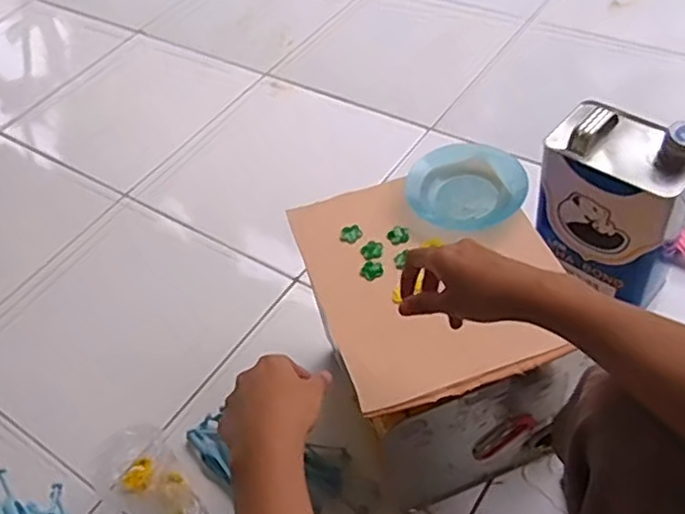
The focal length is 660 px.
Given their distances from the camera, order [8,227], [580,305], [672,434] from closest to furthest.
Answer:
1. [672,434]
2. [580,305]
3. [8,227]

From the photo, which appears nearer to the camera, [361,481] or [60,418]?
[361,481]

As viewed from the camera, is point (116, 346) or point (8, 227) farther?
point (8, 227)

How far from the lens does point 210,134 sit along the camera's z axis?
129.3 centimetres

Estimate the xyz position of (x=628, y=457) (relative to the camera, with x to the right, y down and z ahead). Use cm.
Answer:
(16.9, 11.8, 37.8)

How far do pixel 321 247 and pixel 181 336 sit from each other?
354 millimetres

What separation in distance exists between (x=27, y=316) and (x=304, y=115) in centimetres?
59.2

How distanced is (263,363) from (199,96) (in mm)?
1092

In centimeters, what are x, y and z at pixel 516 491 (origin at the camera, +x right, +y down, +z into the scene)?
(20.3, 27.2, 74.9)

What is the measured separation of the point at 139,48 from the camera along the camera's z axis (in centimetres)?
147.4

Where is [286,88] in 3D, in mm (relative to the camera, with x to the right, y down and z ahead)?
(-108, -326, 1291)

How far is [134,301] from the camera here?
0.992 meters

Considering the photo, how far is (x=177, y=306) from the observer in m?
0.983

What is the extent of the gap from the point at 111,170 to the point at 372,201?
1087 mm

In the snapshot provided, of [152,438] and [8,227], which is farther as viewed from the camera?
[8,227]

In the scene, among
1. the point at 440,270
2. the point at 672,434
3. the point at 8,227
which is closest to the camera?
the point at 672,434

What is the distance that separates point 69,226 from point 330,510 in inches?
41.14

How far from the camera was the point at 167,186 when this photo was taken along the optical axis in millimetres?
1326

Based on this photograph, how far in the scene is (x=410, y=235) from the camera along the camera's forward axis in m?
0.695

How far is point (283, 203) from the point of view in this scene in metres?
1.309

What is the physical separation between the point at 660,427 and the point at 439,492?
1.396 ft

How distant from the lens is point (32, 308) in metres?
0.992

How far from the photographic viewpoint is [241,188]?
1321mm
